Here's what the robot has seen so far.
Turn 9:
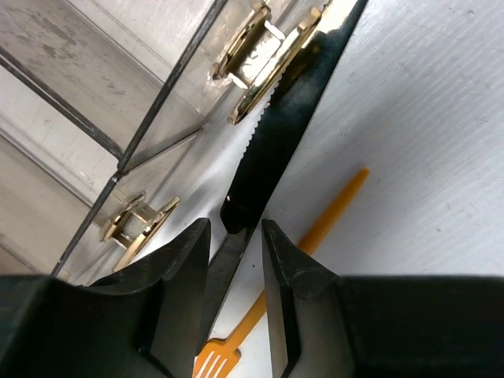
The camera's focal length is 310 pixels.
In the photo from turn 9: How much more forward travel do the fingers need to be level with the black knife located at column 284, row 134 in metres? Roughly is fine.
Around 0.02m.
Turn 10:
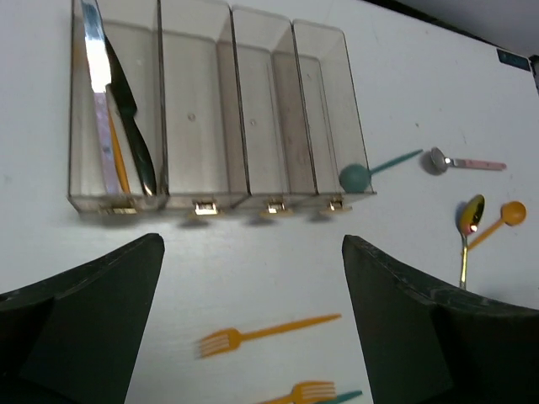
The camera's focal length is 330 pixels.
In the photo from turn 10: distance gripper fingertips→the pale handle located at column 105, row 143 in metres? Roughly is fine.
Around 0.24m.
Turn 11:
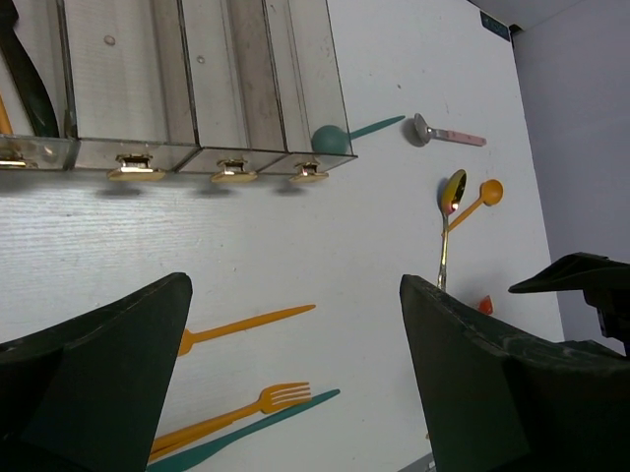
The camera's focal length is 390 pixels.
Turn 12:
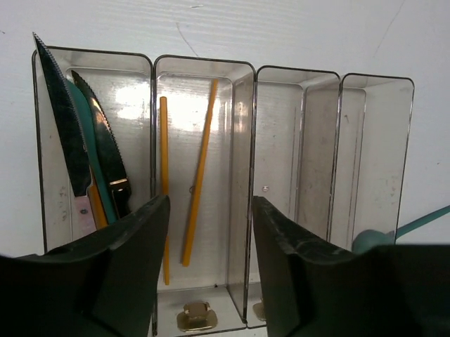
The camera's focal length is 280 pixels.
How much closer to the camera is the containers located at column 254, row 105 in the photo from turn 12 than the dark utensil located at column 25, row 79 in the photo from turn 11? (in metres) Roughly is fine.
0.05m.
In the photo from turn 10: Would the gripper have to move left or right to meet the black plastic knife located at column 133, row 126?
Left.
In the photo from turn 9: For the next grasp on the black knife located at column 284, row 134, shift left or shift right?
Right.
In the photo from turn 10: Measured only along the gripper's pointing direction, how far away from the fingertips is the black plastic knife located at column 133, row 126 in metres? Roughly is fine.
Around 0.21m.
